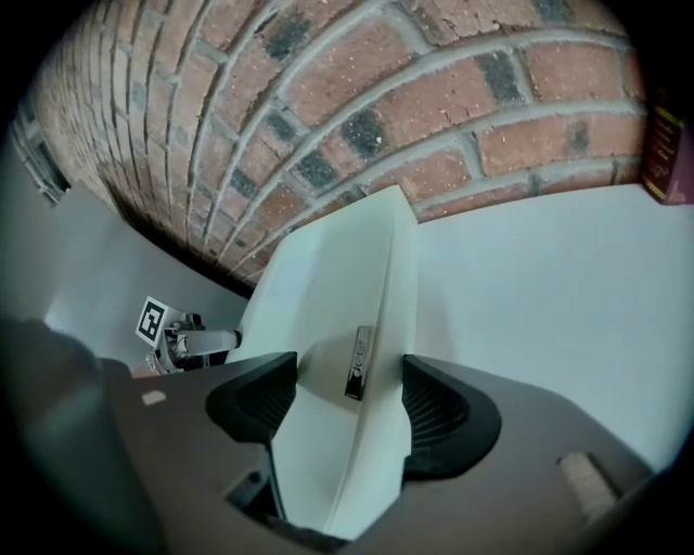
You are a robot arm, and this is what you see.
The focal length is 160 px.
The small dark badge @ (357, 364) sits 7.8 cm from the camera.
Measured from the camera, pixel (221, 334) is 17.1 cm away.
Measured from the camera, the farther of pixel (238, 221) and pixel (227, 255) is pixel (227, 255).
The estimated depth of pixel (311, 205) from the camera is 20.2 cm.
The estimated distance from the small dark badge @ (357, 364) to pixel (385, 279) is 5.0 cm.
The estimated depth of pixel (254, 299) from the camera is 17.2 cm.
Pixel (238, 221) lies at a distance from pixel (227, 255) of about 21.3 cm.
